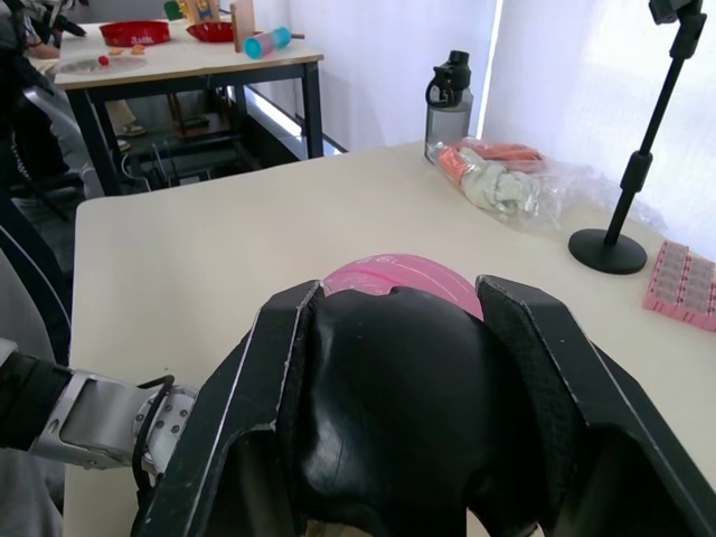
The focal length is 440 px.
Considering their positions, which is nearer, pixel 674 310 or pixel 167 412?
pixel 167 412

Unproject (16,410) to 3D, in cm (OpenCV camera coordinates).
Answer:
(-22.7, 9.4, 28.7)

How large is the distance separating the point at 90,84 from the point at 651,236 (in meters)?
1.461

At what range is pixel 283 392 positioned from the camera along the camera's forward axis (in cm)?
6.1

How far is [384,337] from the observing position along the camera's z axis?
0.073 meters

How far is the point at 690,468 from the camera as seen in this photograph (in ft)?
0.178

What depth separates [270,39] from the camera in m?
1.558

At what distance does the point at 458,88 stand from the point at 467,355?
823 mm

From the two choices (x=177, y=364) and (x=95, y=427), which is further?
(x=177, y=364)

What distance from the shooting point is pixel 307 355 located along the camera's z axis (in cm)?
7.4

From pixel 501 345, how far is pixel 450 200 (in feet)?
2.327

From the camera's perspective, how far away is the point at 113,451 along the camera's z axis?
0.306m

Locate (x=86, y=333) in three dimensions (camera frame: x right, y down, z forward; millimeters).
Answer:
(-310, 76, 495)

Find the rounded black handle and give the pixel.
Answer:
(402, 414)

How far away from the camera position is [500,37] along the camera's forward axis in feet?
3.097

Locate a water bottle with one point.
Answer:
(449, 94)

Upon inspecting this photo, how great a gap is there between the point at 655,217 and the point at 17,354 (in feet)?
2.786

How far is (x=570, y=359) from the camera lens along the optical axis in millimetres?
62

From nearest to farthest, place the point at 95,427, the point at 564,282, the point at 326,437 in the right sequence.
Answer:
the point at 326,437, the point at 95,427, the point at 564,282
